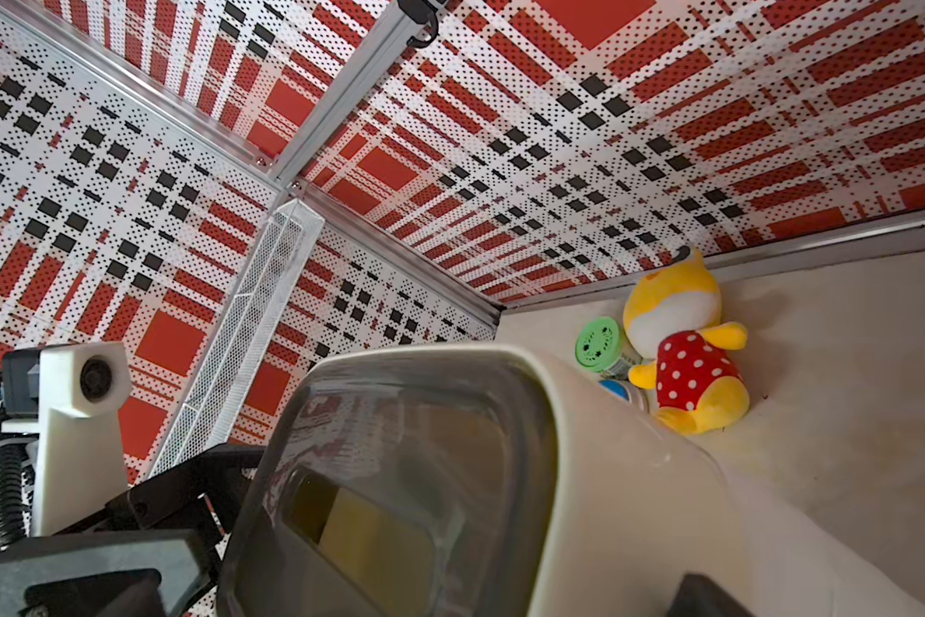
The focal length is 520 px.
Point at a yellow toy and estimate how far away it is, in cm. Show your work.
Location: (673, 309)
Opposite edges: (641, 279), (730, 423)
Apparent size = sqrt((730 - 641)^2 + (423 - 279)^2) = 169 px
True size: about 16.8 cm
Depth = focal length * true size / apparent size = 520 * 16.8 / 169 = 51.7 cm
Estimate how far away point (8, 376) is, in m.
0.245
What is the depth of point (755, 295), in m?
0.569
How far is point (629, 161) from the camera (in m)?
0.579
